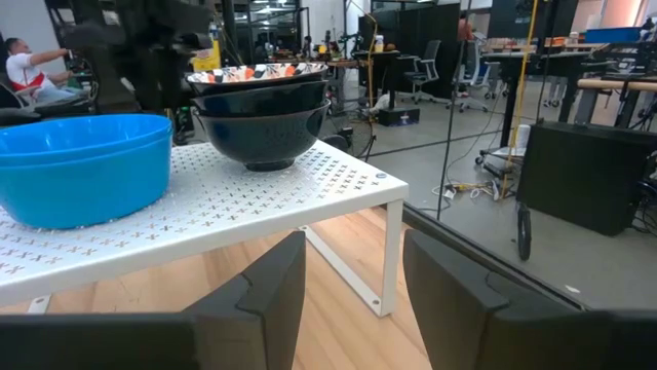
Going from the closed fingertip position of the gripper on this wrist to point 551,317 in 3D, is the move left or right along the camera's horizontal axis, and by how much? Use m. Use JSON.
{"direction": "right", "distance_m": 0.024}

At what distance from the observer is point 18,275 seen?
167 mm

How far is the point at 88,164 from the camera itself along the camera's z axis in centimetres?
20.3

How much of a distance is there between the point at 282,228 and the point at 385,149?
296.1 cm

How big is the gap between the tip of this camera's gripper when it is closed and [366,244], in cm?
34.0

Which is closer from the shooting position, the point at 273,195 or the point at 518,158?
the point at 273,195

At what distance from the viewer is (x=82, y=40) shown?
326 millimetres

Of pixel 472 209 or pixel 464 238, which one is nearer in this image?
pixel 464 238

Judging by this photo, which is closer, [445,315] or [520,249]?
[445,315]

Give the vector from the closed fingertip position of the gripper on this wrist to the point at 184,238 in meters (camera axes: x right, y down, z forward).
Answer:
(-0.095, 0.013, 0.089)

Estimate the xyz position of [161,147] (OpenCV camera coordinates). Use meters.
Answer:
(-0.119, -0.028, 0.239)

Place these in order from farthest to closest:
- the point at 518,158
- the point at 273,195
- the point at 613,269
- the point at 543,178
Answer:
the point at 518,158, the point at 543,178, the point at 613,269, the point at 273,195

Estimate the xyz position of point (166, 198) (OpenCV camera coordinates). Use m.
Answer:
(-0.122, 0.010, 0.253)

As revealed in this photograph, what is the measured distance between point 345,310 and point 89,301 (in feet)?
0.883

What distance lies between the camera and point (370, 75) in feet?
11.424

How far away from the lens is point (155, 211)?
0.763 ft

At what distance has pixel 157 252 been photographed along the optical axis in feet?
0.625

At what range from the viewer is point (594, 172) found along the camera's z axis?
5.752 feet

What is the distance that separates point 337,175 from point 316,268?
14.8 cm

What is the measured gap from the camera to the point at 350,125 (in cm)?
292.5

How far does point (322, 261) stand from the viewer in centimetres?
40.5

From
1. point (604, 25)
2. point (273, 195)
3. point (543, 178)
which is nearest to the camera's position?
point (273, 195)

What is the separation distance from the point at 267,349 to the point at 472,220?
2.106 metres

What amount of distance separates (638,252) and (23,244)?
88.72 inches

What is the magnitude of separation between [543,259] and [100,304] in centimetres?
182.1

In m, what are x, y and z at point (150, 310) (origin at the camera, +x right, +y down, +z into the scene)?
(-0.179, 0.127, 0.336)

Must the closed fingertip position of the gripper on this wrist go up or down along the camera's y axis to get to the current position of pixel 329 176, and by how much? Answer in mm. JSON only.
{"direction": "up", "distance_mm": 27}
